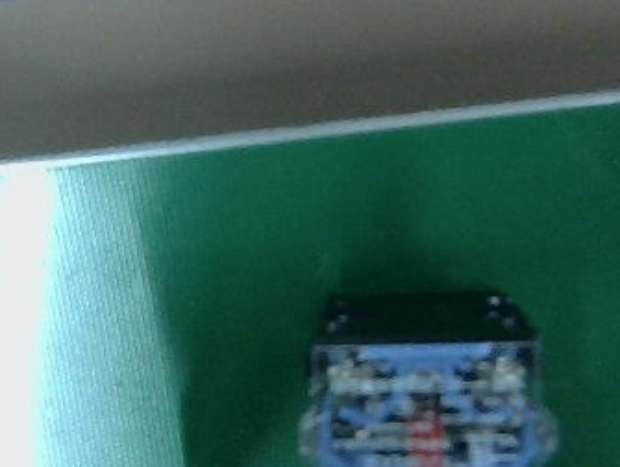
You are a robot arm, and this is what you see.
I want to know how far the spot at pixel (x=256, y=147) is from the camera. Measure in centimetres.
14.9 centimetres

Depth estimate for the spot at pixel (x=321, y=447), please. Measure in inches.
5.3 inches

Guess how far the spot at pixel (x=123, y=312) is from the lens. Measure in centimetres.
15.7 centimetres

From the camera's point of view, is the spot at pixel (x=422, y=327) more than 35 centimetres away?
nope

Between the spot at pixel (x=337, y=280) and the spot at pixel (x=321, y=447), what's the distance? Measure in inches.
1.2 inches

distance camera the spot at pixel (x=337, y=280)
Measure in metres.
0.154 metres

